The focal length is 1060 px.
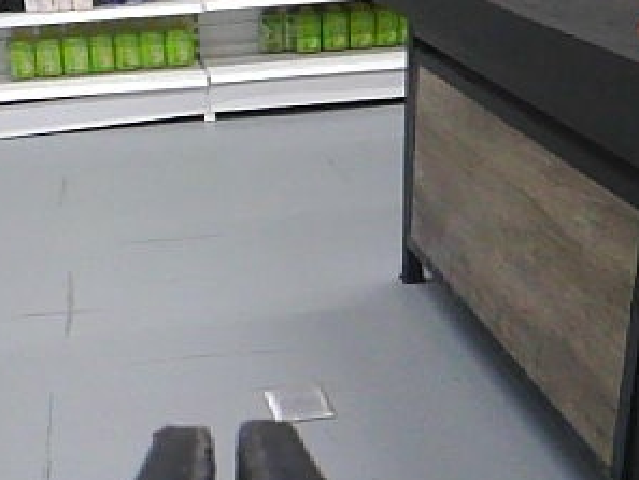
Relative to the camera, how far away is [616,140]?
4.516ft

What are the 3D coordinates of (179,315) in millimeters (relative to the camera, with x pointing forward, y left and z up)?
(2444, 323, -175)

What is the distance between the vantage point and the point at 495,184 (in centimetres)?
194.4

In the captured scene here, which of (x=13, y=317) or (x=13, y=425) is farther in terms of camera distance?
(x=13, y=317)

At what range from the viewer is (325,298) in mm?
2519

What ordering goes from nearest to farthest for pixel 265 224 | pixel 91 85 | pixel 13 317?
pixel 13 317 → pixel 265 224 → pixel 91 85

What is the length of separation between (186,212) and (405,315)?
0.921 meters

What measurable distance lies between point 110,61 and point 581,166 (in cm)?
281.2

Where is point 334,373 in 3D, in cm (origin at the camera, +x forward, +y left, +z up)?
(217.4, -2.9, -27.1)

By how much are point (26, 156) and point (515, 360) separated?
2262 millimetres

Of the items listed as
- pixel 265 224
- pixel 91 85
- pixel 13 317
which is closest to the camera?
pixel 13 317

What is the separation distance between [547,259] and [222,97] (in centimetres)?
245.5

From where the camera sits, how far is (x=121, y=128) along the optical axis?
3.976 meters

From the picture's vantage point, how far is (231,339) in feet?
7.625

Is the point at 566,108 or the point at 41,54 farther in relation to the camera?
the point at 41,54

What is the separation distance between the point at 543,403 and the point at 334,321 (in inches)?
26.12

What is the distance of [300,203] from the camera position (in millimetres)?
3152

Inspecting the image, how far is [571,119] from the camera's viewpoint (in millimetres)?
1491

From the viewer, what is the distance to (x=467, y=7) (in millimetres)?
1818

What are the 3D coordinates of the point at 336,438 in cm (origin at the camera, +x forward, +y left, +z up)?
(194.9, -3.0, -36.0)

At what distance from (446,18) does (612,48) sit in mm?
606

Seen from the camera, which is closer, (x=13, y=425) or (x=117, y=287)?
(x=13, y=425)

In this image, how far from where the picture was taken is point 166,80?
13.101 feet
